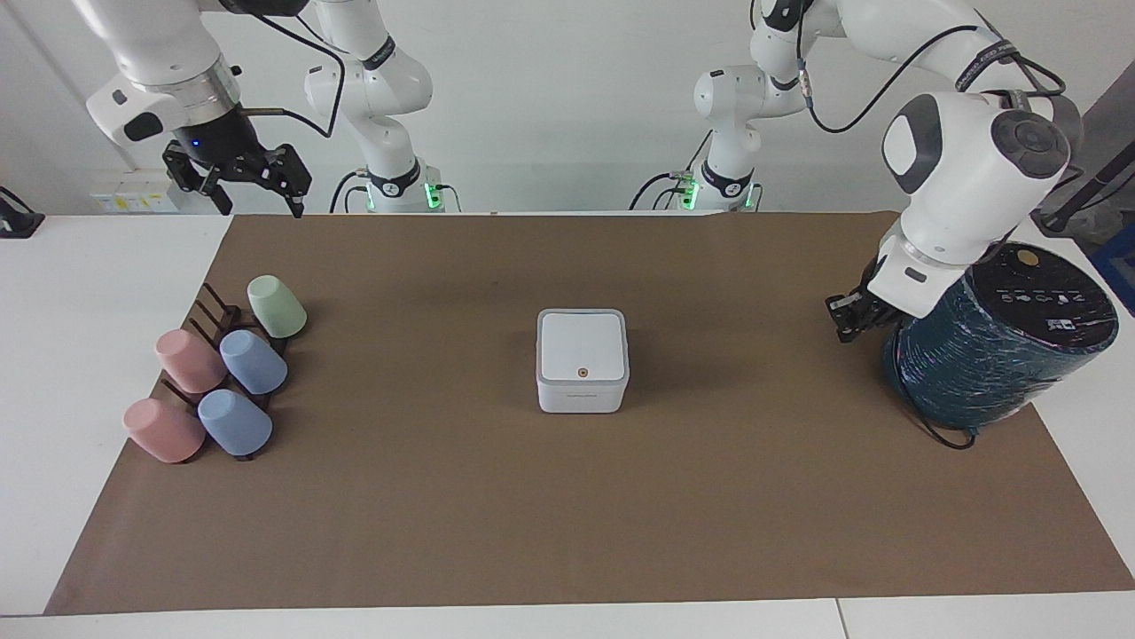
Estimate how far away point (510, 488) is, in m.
0.874
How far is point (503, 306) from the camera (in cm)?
108.8
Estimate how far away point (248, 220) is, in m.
1.208
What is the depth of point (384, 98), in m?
1.104
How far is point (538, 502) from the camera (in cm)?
86.0
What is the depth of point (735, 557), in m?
0.820
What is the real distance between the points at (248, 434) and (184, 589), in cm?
22.4
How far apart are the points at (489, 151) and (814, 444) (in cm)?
139.8
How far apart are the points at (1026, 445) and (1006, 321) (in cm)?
32.0
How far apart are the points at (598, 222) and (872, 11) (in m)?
0.662
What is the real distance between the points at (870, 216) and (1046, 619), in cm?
81.2
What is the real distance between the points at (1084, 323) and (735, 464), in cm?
53.1
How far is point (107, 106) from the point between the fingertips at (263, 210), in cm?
21.2
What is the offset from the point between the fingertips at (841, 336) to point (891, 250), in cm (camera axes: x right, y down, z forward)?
-4.2, -9.9, -19.3
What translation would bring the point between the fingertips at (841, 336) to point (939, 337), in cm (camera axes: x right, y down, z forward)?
20.4, 0.4, 9.1
